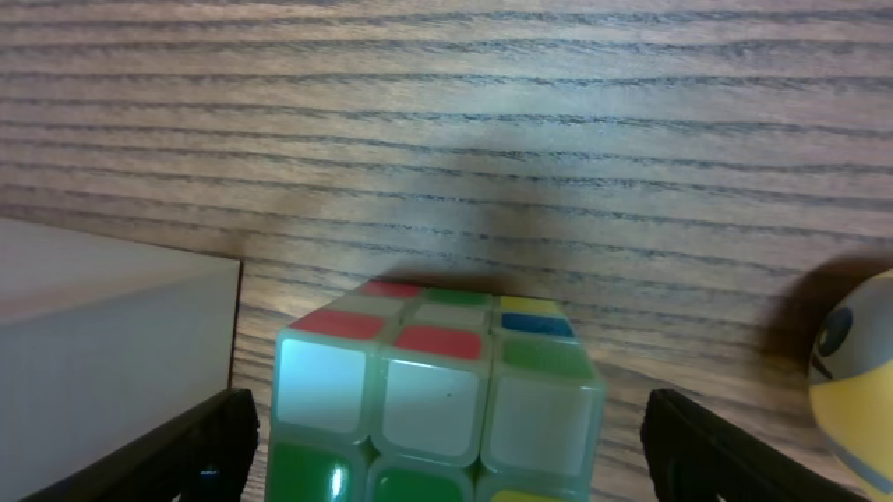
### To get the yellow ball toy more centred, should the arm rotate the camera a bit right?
yes

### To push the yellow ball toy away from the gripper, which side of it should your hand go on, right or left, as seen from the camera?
left

